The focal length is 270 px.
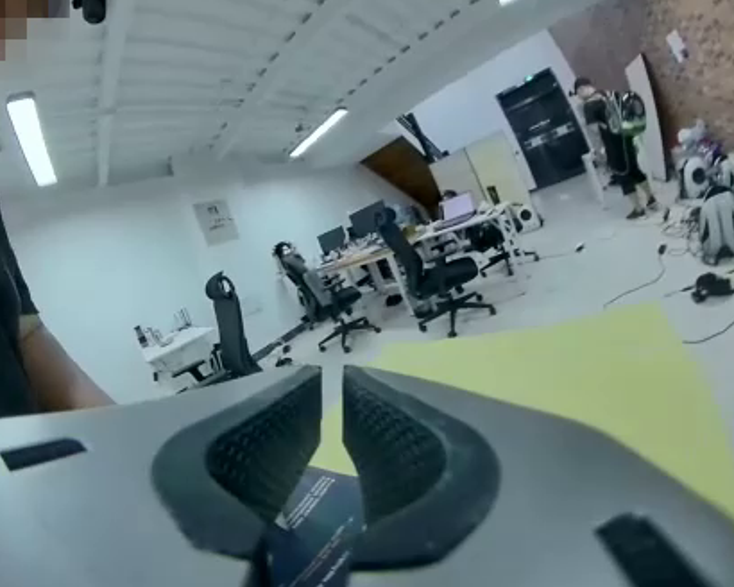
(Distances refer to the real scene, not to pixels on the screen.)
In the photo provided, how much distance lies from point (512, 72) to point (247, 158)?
8.080 metres

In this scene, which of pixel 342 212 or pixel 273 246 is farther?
pixel 342 212

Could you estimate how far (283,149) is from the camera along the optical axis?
14.016ft

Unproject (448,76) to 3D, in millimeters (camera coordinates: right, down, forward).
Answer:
(1314, -3073, 3123)

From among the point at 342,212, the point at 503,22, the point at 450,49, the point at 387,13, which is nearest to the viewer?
the point at 387,13

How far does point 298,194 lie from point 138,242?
270.8 cm

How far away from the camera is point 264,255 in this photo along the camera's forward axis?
3779 mm

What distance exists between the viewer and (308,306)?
9.526 feet

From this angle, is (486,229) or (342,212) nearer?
(486,229)

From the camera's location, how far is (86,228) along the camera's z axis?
2081 millimetres

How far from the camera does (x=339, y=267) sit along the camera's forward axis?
323.1cm

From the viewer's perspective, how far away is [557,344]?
480 mm

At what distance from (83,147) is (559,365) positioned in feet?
12.558

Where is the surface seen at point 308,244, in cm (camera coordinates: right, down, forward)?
(-97.8, -82.3, 442.4)

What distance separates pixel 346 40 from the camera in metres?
2.111

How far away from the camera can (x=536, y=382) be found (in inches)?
16.89

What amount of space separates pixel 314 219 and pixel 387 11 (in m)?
3.355

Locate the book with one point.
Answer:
(319, 559)
